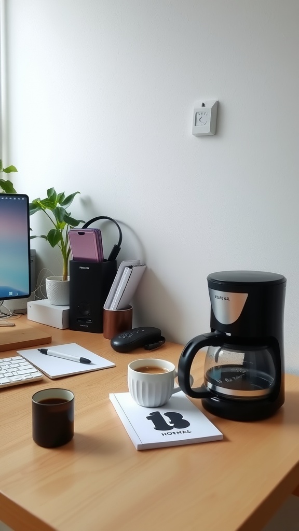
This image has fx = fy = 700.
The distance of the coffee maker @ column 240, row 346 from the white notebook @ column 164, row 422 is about 0.19 metres.
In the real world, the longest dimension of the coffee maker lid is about 0.14 metres.
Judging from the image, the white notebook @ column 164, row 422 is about 0.18 metres long.
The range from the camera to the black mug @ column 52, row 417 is 1.11 metres.
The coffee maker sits 1.24 metres from the camera.
